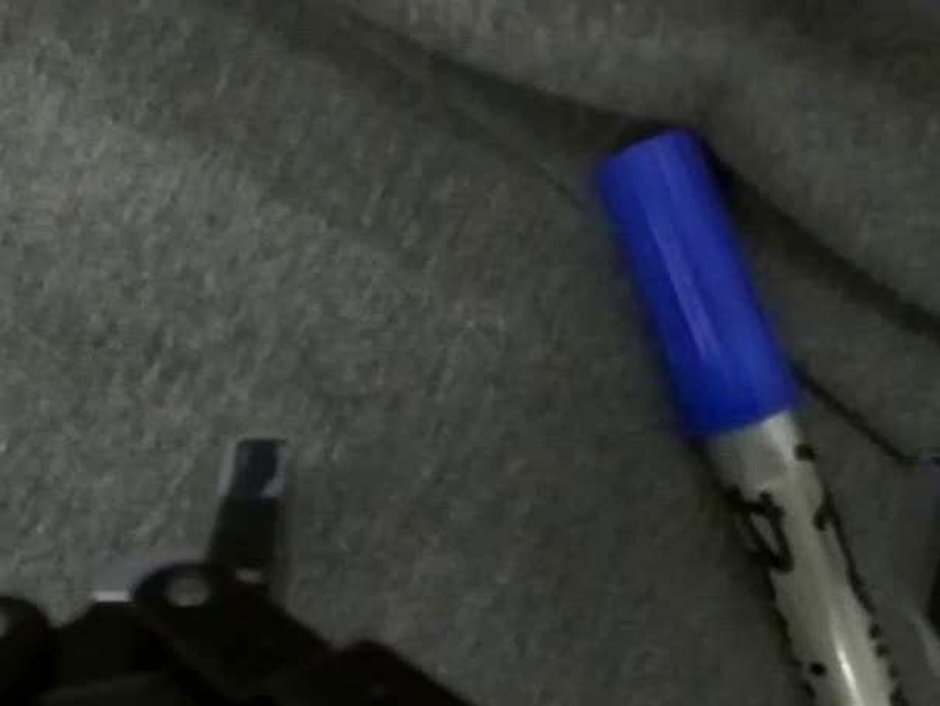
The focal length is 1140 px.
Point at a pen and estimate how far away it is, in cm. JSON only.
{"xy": [655, 179], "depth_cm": 17.3}
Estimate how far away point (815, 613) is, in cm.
17.3
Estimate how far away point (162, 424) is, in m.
0.188
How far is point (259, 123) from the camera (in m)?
0.189
